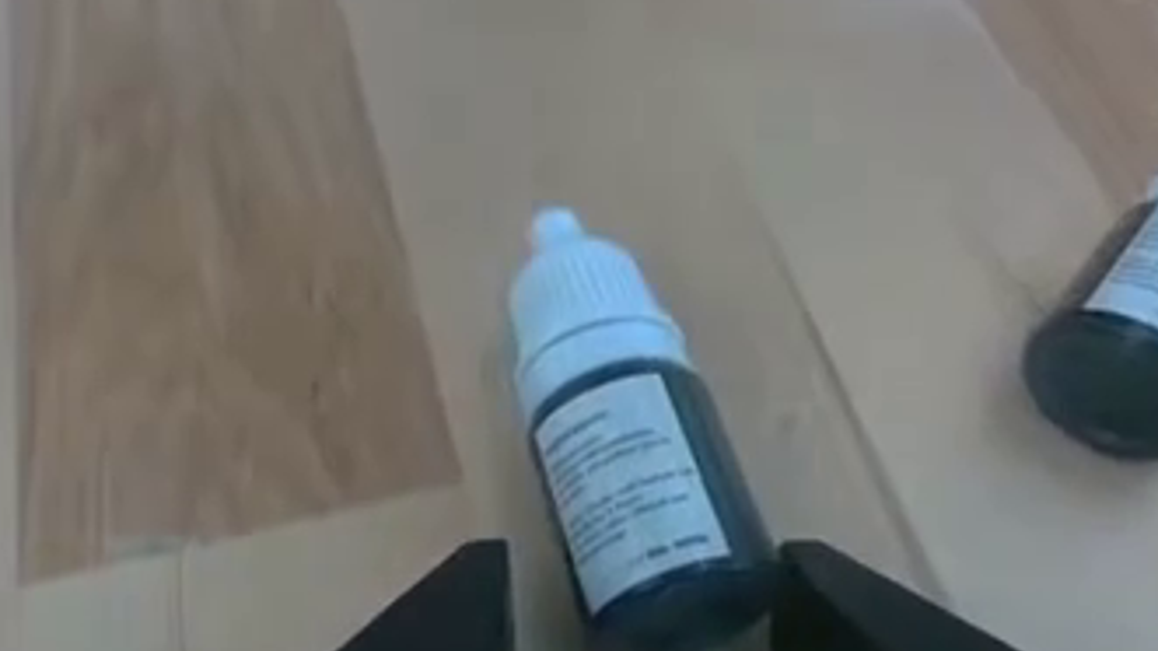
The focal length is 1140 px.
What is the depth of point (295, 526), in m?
0.118
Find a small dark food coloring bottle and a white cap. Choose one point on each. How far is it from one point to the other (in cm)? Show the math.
Small dark food coloring bottle: at (1135, 362), depth ≈ 11.0 cm
White cap: at (589, 316), depth ≈ 11.2 cm
Gap in the image plane ≈ 5.3 cm
Depth gap = 11.2 - 11.0 = 0.2 cm
Distance = √(gap in the image plane² + depth gap²) = √(5.3² + 0.2²) = 5.3 cm
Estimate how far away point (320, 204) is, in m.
0.142
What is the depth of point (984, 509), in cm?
11.8
